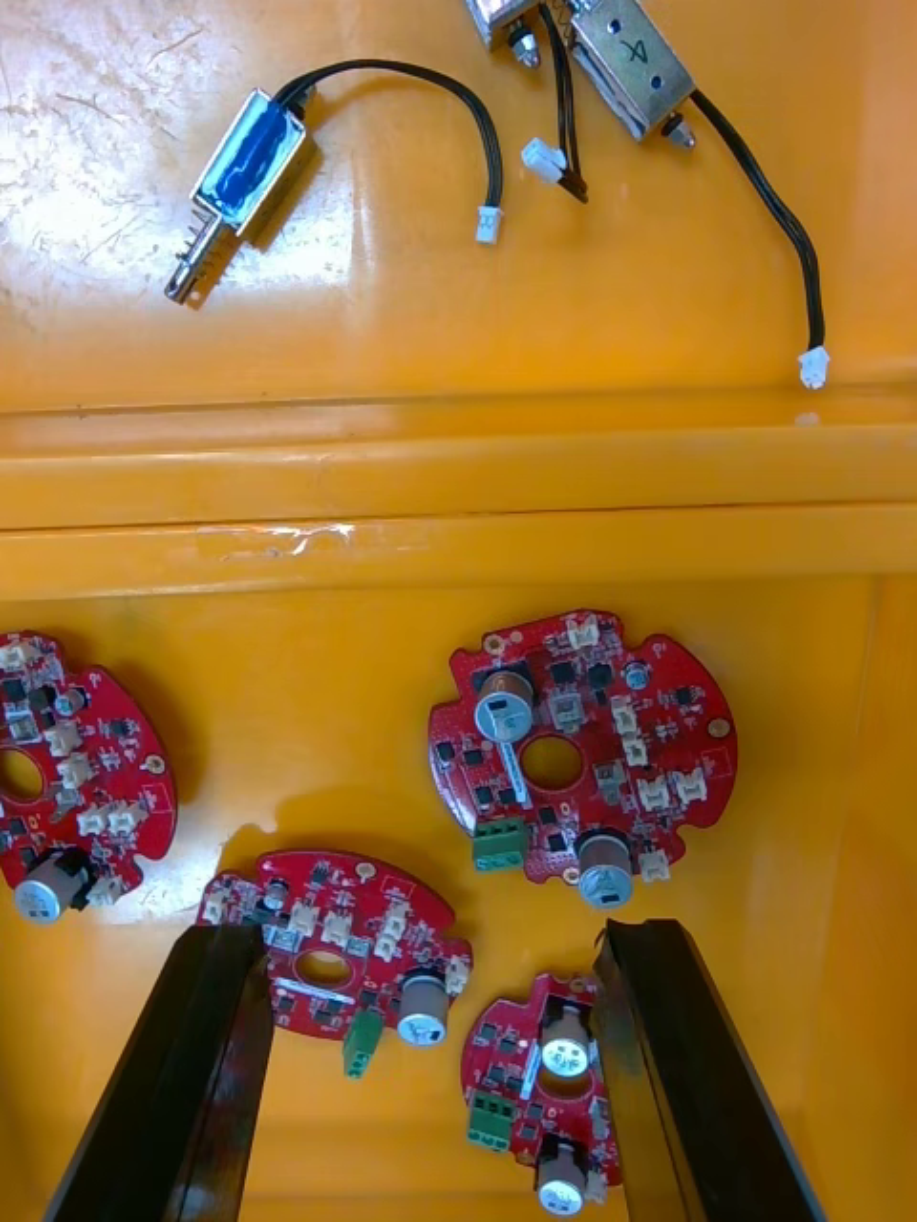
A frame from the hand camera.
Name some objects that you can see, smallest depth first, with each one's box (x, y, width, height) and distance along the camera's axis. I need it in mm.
red circuit board: [430, 611, 307, 273], 219 mm
red circuit board: [0, 632, 176, 267], 226 mm
red circuit board: [199, 850, 273, 191], 238 mm
red circuit board: [460, 974, 161, 212], 269 mm

